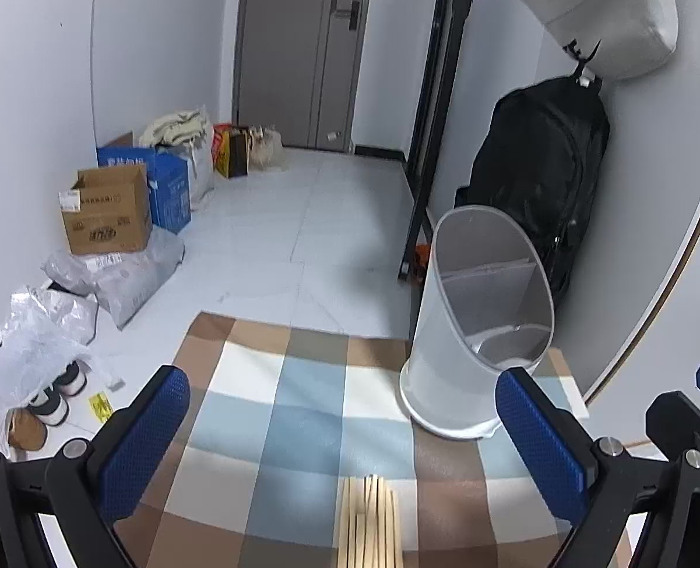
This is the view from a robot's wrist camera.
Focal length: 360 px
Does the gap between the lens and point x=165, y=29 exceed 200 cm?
Nope.
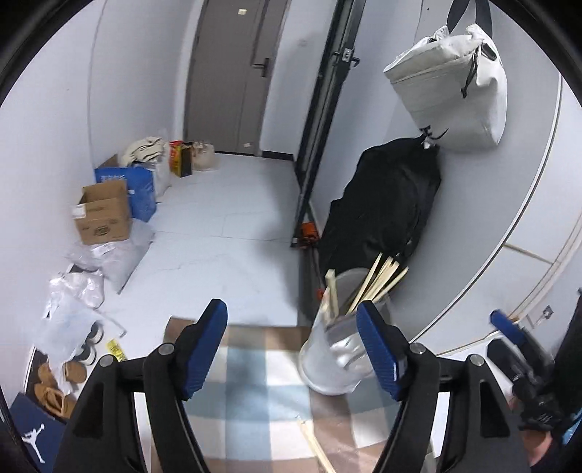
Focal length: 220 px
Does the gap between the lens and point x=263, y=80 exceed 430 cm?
Nope.
